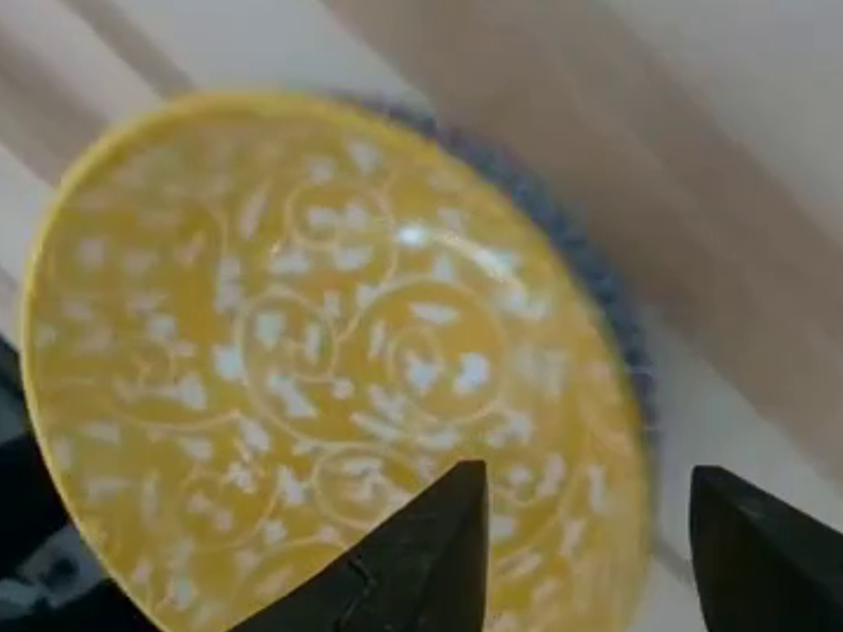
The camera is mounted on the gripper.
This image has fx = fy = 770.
Tell me whether the jaws would still fall short of the yellow patterned bowl at pixel 327,386 once pushed 8 inches along their axis. Return JSON.
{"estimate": false}
In which lateral direction, left or right, does the yellow patterned bowl at pixel 327,386 sit relative to the gripper? Return JSON.
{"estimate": "left"}
